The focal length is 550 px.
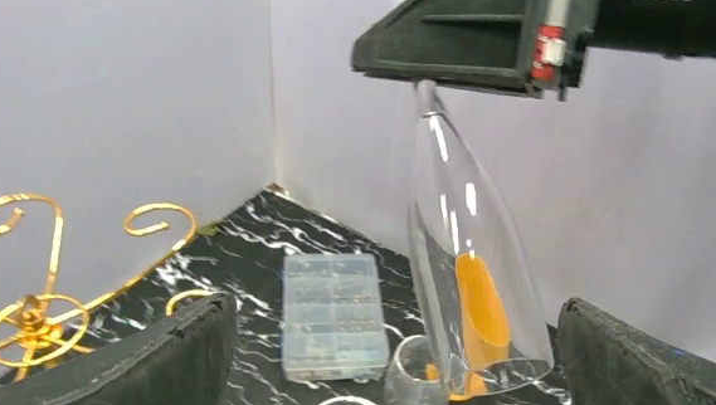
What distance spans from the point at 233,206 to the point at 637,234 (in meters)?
0.651

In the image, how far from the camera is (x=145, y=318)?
75.0 centimetres

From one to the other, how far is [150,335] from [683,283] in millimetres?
749

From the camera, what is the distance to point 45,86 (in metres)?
0.621

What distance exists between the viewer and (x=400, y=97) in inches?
31.52

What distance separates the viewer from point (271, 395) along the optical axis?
0.682 meters

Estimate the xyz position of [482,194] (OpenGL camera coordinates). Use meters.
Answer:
(0.055, 0.003, -0.235)

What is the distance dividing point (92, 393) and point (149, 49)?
704 mm

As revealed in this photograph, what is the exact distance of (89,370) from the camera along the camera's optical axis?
94mm

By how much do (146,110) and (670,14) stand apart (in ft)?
2.206

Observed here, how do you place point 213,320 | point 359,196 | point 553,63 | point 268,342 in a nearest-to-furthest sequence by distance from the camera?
point 213,320 < point 553,63 < point 268,342 < point 359,196

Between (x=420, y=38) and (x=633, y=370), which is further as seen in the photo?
(x=420, y=38)

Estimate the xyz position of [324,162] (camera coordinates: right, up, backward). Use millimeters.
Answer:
(-56, 67, -953)

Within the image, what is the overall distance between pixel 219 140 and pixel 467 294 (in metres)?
0.715

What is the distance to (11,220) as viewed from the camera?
0.637 meters

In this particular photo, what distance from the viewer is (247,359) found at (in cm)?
72.2

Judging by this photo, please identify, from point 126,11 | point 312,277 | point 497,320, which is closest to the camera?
point 497,320

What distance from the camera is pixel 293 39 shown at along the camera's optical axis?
87.1cm

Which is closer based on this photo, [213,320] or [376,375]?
[213,320]

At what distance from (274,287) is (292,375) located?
0.173 metres

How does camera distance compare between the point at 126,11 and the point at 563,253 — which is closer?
the point at 126,11

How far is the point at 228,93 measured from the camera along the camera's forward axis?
86.2 cm

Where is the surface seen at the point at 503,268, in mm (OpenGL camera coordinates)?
(63, -29, -229)
